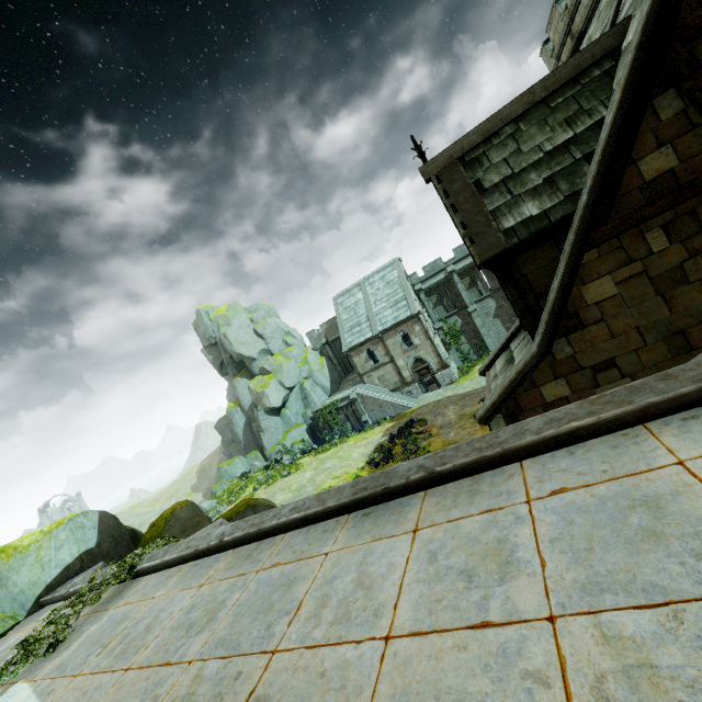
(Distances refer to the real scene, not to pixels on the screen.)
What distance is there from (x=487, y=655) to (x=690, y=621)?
118 cm

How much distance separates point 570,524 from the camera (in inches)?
118

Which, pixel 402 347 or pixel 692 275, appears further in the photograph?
pixel 402 347

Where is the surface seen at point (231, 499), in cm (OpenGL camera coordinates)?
(-970, -1211, -2861)

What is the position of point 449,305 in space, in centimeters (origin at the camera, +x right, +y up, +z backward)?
(1023, 474, -3656)

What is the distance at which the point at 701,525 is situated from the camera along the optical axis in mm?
2426

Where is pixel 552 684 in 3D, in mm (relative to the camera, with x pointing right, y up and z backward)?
(1156, -1918, -2016)

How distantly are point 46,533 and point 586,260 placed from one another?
1578cm

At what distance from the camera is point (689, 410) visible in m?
3.58

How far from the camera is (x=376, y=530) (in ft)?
14.8

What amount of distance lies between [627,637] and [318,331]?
1730 inches

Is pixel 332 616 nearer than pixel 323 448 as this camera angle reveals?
Yes

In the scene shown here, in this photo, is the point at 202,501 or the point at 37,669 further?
the point at 202,501

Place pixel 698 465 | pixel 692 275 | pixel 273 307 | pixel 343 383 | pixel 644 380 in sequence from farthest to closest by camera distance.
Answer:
pixel 273 307 > pixel 343 383 > pixel 692 275 > pixel 644 380 > pixel 698 465

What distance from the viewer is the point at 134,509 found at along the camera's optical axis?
2704 inches

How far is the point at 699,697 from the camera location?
1673 mm

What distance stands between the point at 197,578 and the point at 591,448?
633 centimetres

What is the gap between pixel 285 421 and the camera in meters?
38.1

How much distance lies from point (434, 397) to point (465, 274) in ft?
42.6

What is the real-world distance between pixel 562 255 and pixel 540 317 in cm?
155

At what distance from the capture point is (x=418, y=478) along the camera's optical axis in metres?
4.75

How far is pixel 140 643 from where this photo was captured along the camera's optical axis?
4914 millimetres

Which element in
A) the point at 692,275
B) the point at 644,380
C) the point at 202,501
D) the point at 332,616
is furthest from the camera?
the point at 202,501
